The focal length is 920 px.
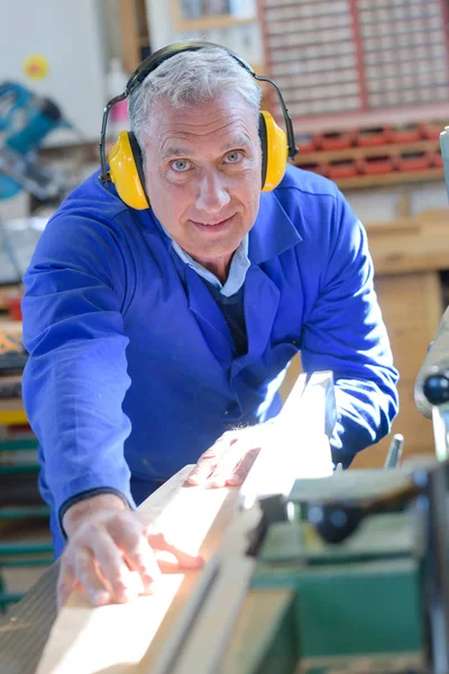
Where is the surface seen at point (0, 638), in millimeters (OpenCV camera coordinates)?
(-344, 463, 1407)

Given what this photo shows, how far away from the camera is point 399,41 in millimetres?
3984

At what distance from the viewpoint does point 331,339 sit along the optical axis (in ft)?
6.04

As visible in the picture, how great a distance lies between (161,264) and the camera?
1722mm

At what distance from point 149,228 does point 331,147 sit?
2.51 metres

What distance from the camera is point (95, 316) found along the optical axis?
1.50m

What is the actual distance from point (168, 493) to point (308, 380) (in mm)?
339

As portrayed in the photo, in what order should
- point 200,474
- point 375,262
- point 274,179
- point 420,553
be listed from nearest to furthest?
point 420,553, point 200,474, point 274,179, point 375,262

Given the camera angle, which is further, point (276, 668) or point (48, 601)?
point (48, 601)

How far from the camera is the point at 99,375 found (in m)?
1.41

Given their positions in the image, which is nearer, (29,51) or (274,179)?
(274,179)

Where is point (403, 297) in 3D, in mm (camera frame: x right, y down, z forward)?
(645, -144, 3301)

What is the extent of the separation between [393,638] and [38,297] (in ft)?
3.36

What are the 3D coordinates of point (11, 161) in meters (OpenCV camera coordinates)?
(-0.89, -0.73, 3.82)

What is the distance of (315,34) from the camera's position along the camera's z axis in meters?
4.04

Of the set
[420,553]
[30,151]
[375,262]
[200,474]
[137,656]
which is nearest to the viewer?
[420,553]

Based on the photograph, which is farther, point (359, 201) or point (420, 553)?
point (359, 201)

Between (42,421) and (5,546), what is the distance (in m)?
1.55

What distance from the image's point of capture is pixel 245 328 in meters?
1.82

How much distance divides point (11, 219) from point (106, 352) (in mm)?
3345

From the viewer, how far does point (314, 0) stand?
13.1 feet

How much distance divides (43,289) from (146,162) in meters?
0.29

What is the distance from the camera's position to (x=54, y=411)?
1.35 meters
